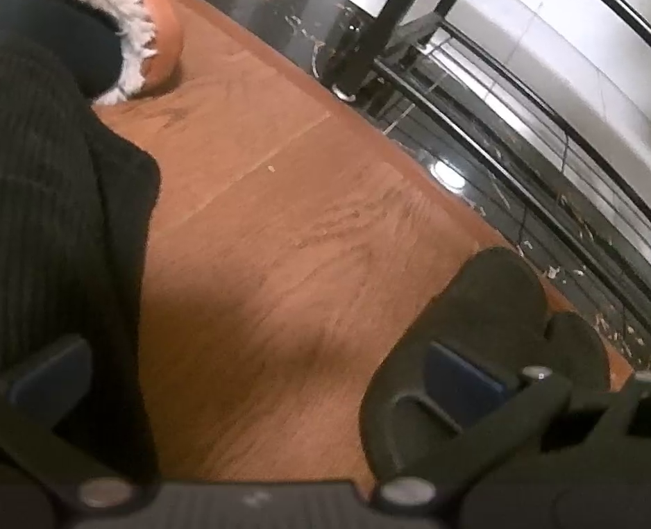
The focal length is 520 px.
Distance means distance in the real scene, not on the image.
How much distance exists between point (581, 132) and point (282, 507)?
1.082m

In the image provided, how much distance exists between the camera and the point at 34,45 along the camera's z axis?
0.246 meters

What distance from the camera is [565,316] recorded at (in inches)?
18.46

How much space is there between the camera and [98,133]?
28.5 cm

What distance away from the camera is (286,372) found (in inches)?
12.09

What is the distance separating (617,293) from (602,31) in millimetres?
1404

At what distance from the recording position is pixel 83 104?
271 millimetres

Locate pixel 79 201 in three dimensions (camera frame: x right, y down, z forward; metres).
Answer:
(-0.108, -0.027, 0.207)

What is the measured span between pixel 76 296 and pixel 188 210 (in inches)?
6.72

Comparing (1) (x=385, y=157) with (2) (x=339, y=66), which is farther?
(2) (x=339, y=66)

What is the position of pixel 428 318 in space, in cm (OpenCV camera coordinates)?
(7.2, 3.8, 35.1)

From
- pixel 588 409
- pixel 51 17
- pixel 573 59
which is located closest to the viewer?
pixel 588 409

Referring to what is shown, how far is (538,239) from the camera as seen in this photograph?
0.558 m

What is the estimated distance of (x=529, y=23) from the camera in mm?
1339

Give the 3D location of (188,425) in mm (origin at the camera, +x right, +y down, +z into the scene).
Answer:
(-70, 87, 258)

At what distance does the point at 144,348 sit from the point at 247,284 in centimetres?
8.3

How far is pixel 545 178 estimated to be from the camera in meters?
0.670

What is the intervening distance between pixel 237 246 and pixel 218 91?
0.538ft

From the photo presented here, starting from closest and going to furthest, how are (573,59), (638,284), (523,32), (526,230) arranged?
(526,230)
(638,284)
(523,32)
(573,59)

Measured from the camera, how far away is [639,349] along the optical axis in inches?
21.60

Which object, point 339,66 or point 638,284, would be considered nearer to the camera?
point 339,66

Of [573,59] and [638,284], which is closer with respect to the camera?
[638,284]

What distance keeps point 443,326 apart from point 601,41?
1.628 meters
